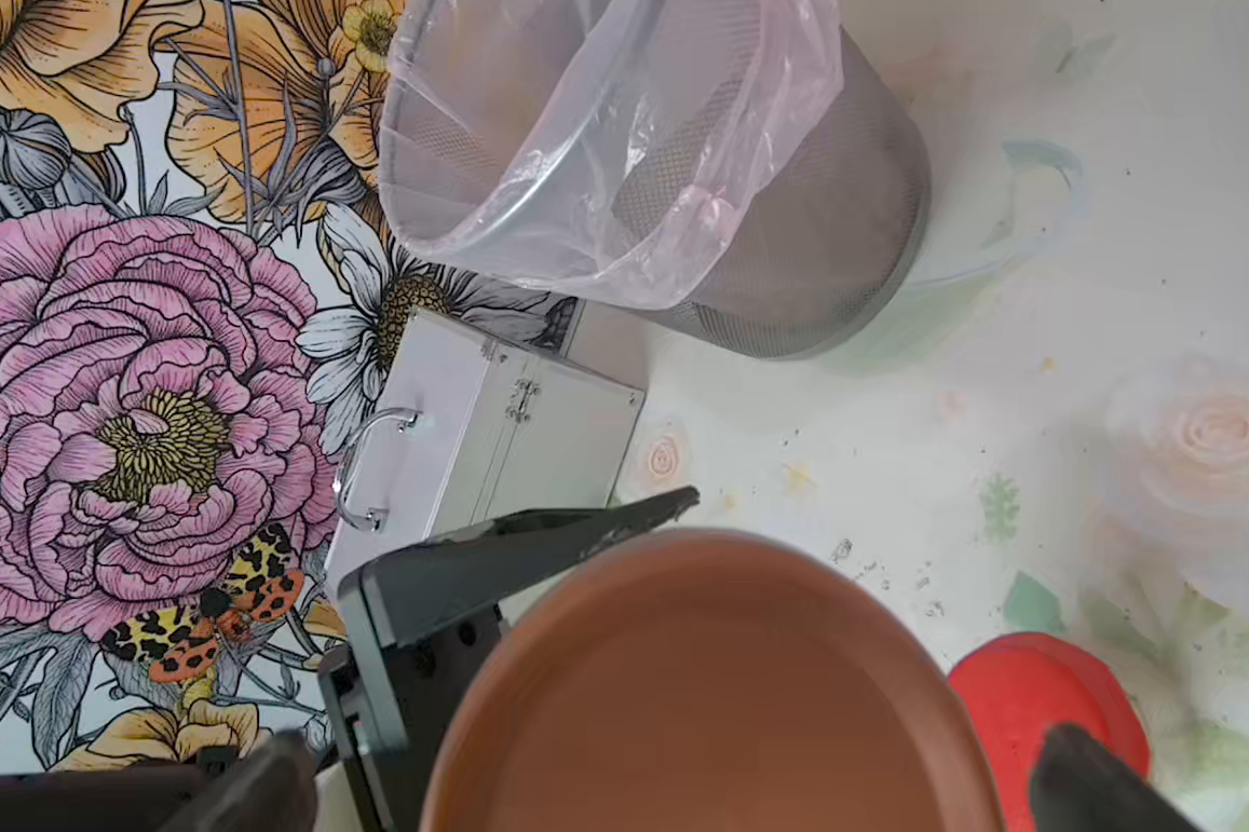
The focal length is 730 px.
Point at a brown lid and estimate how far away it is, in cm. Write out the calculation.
Pixel: (716, 783)
Opposite edges: (443, 746), (978, 746)
Size in the image = 978 − 443 = 535 px
Physical size ≈ 7.5 cm
Distance = focal length × physical size / size in the image = 730 × 7.5 / 535 = 10.2 cm
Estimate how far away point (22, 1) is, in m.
0.49
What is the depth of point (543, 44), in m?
0.49
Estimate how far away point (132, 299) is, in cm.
56.1
